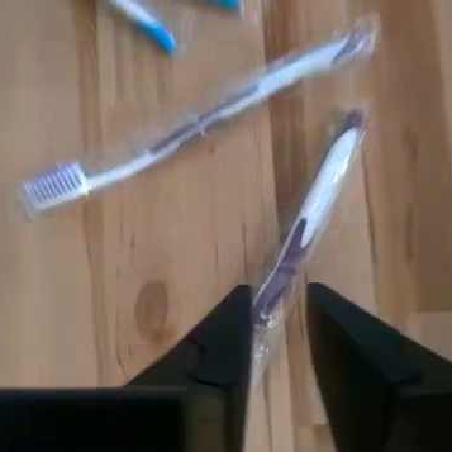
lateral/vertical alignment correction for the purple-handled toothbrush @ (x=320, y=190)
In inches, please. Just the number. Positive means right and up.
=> 1.0, 0.1
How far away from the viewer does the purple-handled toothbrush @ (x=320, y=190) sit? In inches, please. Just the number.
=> 7.9
